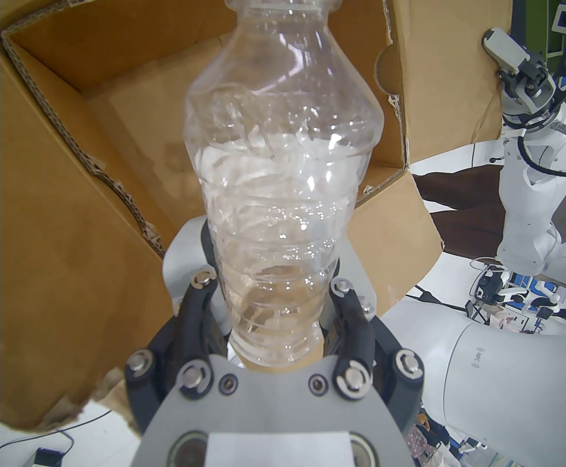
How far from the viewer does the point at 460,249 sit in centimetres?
76.7

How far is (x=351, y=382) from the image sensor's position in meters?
0.06

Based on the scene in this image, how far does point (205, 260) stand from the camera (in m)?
0.10

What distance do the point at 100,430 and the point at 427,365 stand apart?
57.51 inches

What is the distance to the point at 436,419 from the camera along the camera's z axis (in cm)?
38.9

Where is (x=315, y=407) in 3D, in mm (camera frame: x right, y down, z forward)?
(11, 44, 53)

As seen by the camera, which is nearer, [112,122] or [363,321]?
[363,321]

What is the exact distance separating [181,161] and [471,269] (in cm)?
350.1

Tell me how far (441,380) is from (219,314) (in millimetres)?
494

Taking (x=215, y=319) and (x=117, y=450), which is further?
(x=117, y=450)

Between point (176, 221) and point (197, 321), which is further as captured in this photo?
point (176, 221)

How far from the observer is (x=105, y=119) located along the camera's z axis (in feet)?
0.77

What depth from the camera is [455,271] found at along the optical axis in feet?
8.15

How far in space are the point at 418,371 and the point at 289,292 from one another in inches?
2.10

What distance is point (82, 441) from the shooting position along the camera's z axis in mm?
890

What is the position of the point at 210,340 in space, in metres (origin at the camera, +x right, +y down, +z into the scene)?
(-0.023, 0.038, 0.075)

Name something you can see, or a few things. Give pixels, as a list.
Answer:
- bottle [283,185]

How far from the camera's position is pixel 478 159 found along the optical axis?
7.053 ft
